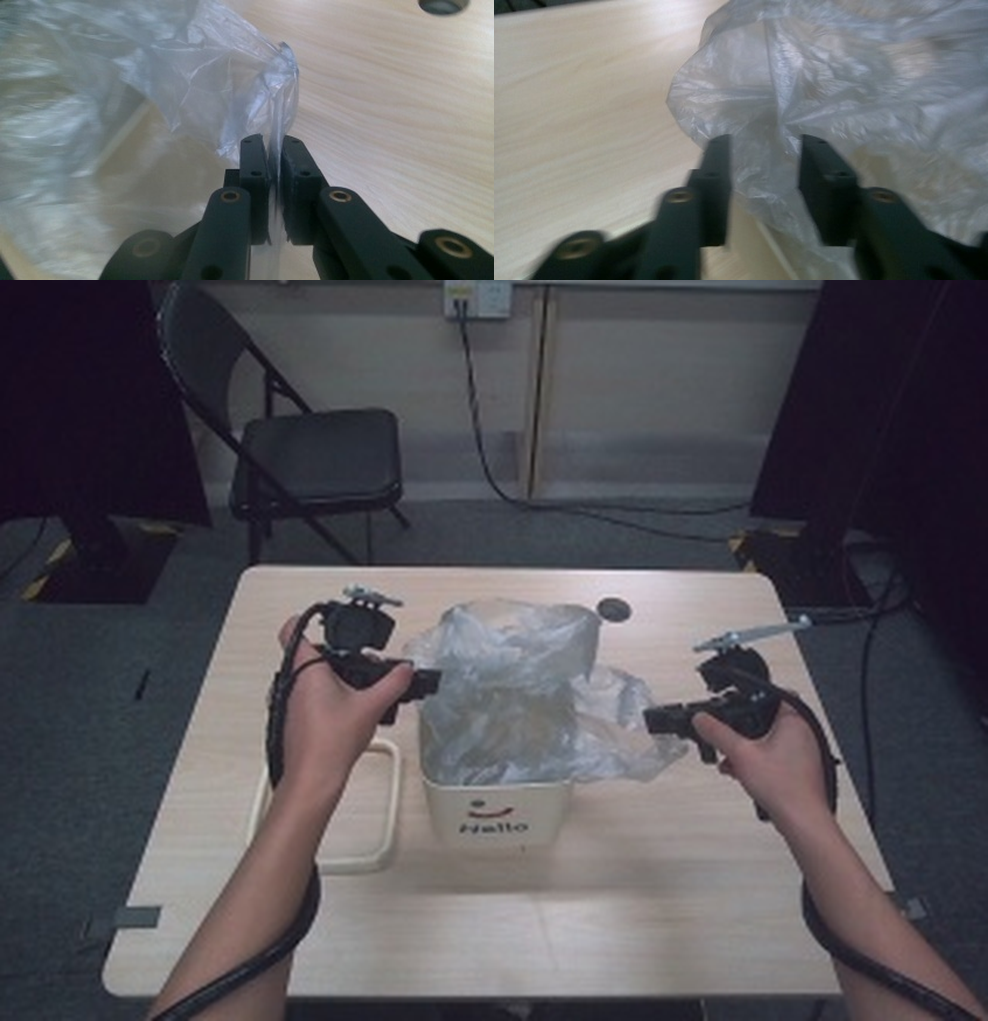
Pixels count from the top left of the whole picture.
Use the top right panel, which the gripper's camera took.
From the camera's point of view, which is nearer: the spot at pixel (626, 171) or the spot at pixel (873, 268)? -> spot at pixel (873, 268)
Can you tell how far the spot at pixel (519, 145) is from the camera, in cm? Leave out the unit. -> 25.7
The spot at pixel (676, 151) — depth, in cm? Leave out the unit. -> 28.6
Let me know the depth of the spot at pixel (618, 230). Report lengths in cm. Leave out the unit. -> 24.1
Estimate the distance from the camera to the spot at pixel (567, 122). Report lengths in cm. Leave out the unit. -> 27.7
